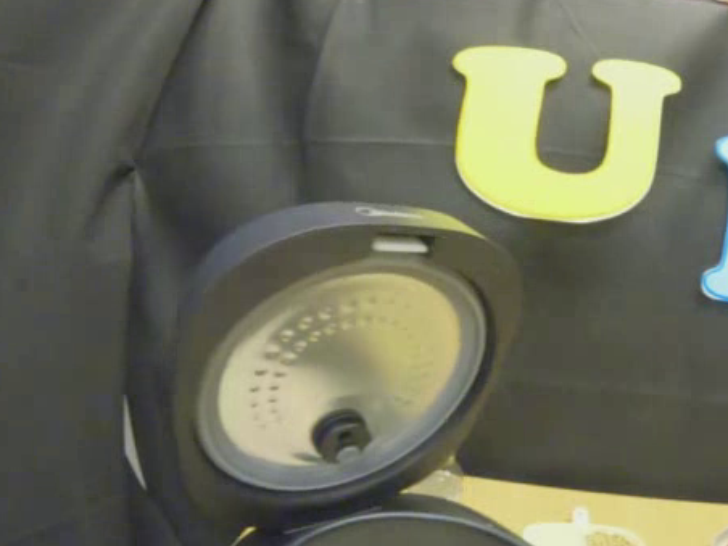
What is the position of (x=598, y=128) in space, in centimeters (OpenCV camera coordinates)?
(25.7, -21.0, 55.2)

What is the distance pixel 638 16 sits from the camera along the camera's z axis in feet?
1.770

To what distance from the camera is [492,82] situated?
0.570 m

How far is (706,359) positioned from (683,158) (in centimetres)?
29.5

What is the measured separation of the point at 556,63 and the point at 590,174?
0.166 metres

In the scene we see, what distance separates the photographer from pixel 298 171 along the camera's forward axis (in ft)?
2.061

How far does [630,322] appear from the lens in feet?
1.855

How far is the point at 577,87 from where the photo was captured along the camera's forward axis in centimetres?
55.7

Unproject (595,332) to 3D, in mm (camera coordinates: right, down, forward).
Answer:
(281, 77, 581)

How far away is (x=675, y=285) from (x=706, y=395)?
0.557 feet

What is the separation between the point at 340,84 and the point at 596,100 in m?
0.307

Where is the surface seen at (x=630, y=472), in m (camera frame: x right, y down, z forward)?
(0.344, 0.293, 0.560)

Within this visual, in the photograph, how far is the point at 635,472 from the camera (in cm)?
55.7

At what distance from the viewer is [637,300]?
562 mm

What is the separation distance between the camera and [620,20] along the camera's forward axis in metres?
0.548

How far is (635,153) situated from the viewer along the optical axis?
53.2 centimetres

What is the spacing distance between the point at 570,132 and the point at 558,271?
0.641 feet

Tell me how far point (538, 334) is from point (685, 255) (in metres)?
0.217
